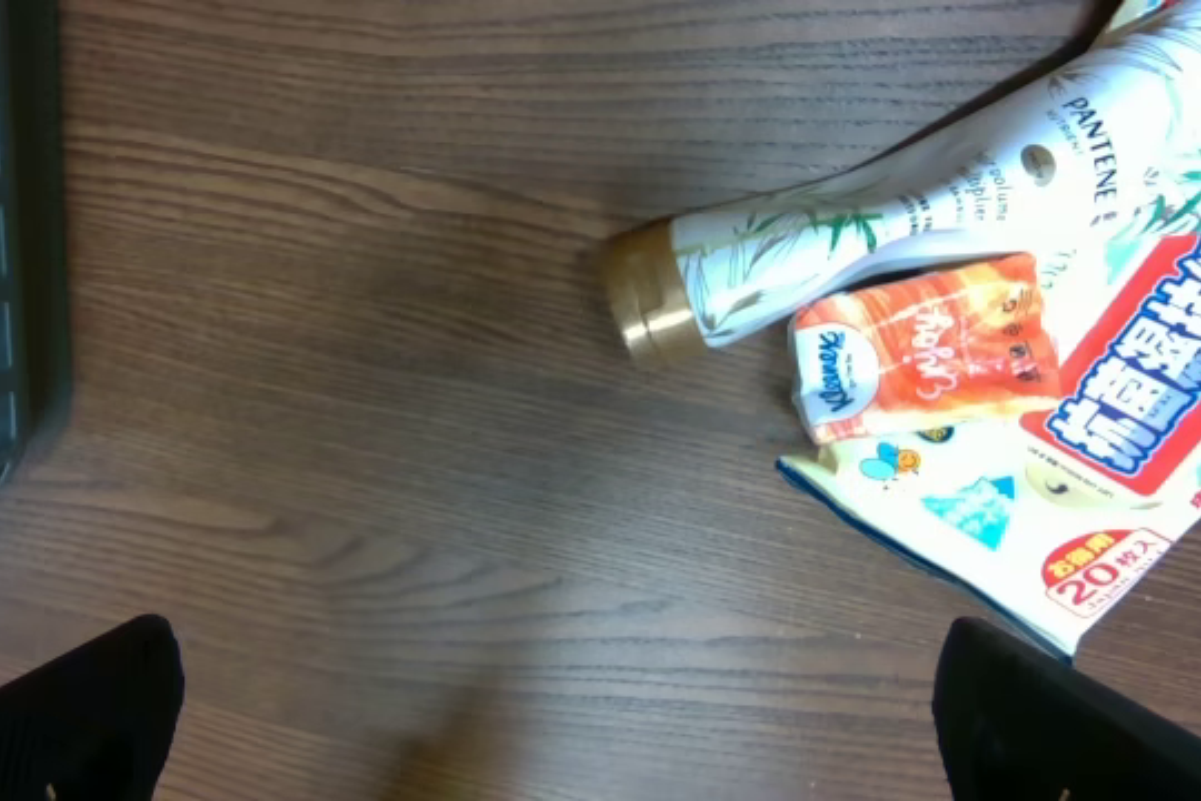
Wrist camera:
Suppose a camera move to centre the white Pantene tube is too small. Which side of centre will the white Pantene tube still be on, right or left?
1: right
2: left
-> 1: right
To centre the white Pantene tube by extending the frame, which side should I extend, right or left?
1: right
2: left
-> 1: right
Cutting the print down the middle and keeping only the right piece, would you still have most of the packet at (x=926, y=354)?
1: no
2: yes
-> 2: yes
